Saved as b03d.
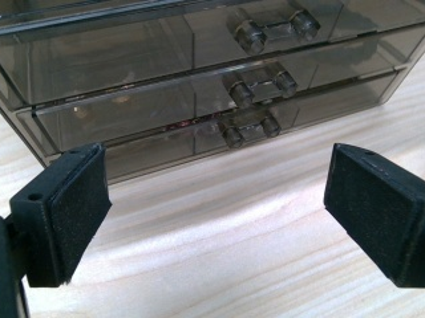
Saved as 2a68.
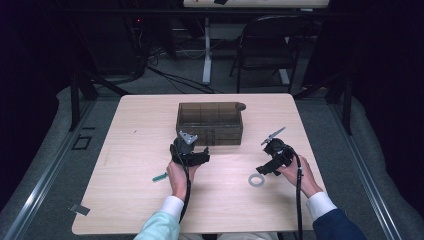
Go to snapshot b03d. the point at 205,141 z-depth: 0.176m
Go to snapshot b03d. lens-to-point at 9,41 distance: 0.090m
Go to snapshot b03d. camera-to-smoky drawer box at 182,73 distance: 0.130m
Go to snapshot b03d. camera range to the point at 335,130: 0.211m
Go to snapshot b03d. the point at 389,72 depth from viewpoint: 0.193m
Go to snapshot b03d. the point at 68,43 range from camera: 0.100m
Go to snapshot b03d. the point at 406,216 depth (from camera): 0.072m
